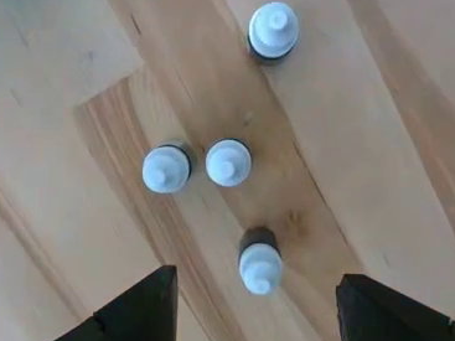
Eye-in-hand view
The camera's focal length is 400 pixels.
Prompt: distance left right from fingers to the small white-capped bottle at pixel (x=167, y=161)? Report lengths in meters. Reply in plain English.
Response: I need to move sideways to line up with the small white-capped bottle at pixel (x=167, y=161), and the move is 0.03 m left.

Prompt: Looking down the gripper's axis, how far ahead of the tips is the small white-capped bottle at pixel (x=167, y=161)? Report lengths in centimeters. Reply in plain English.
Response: Along the tool axis, the small white-capped bottle at pixel (x=167, y=161) sits beyond the tool tip by 5 cm.

